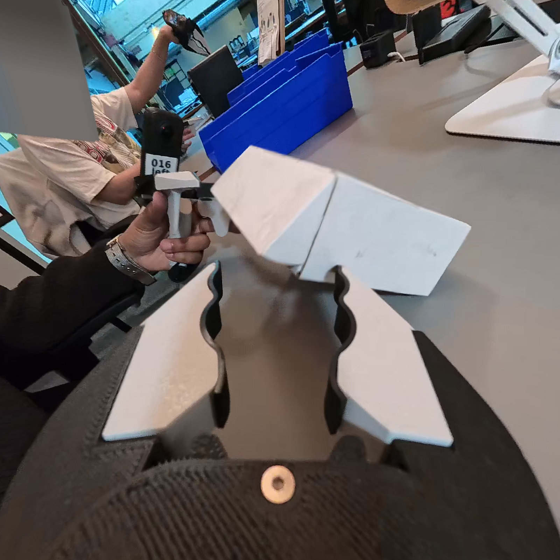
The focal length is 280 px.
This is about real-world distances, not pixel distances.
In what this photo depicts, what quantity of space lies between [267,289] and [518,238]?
20.5 centimetres

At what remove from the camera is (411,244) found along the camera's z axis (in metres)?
0.166

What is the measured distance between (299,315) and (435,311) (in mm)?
104

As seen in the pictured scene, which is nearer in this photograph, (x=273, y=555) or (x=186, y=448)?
(x=273, y=555)

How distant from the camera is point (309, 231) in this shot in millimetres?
140

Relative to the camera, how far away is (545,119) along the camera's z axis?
25.7cm

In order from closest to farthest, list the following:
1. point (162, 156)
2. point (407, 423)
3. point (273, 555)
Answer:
point (273, 555), point (407, 423), point (162, 156)

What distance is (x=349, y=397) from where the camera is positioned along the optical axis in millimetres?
68

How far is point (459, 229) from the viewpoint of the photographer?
0.175m

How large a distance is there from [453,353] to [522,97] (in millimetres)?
304

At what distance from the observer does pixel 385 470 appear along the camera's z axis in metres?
0.051

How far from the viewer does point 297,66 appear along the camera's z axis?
669 mm

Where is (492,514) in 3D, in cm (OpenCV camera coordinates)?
(3.7, 4.1, 4.8)

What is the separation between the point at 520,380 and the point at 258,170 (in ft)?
0.634

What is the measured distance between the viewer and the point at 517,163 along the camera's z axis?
241mm

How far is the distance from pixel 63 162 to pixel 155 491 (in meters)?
1.271

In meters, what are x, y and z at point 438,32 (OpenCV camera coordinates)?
(0.312, -0.486, 0.577)

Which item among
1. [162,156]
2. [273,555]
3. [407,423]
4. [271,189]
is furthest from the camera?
[162,156]

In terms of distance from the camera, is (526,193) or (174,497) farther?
(526,193)

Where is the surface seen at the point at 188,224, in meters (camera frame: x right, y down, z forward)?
(-0.112, -0.065, 0.344)

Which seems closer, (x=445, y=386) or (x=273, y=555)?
(x=273, y=555)

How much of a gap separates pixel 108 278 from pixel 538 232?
447 mm

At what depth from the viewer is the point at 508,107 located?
29.7cm
